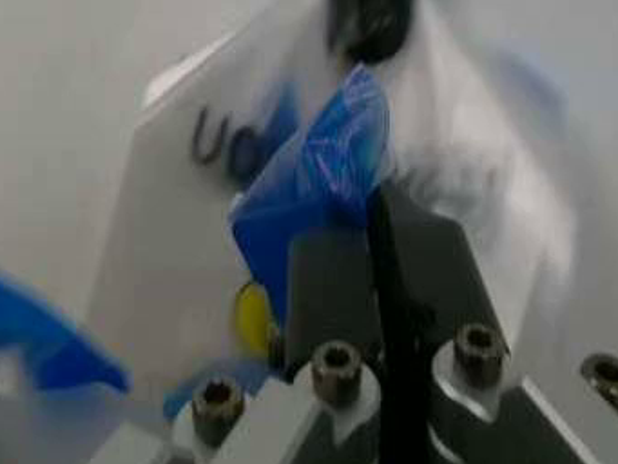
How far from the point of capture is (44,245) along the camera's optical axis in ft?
1.824

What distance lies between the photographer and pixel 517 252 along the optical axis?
35.3 cm

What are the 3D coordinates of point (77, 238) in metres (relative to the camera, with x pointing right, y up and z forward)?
(-0.215, -0.004, 0.545)

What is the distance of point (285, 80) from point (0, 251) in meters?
0.323

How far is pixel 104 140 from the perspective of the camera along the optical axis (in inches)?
21.20

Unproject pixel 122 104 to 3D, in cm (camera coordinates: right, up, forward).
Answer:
(-17.0, 8.8, 53.4)

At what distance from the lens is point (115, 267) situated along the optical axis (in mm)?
457

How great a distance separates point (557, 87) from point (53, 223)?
446 mm

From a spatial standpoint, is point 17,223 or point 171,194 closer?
point 171,194

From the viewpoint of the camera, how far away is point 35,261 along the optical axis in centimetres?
55.9

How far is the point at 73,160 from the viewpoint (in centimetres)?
54.8

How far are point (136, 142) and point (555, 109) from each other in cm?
31.1

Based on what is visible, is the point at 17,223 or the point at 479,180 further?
the point at 17,223

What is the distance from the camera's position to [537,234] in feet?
1.147

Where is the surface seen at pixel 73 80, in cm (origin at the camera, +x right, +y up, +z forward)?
(-22.2, 10.7, 55.0)

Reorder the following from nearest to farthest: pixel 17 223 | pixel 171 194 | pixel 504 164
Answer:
pixel 504 164
pixel 171 194
pixel 17 223

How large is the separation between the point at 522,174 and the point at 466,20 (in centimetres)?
12.6

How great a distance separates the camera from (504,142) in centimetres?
37.0

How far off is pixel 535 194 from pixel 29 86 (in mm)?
466

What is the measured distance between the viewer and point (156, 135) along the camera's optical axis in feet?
1.470

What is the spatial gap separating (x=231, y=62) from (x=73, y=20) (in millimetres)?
199

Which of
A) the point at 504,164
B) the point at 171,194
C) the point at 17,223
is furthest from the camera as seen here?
the point at 17,223

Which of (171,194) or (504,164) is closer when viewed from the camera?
(504,164)
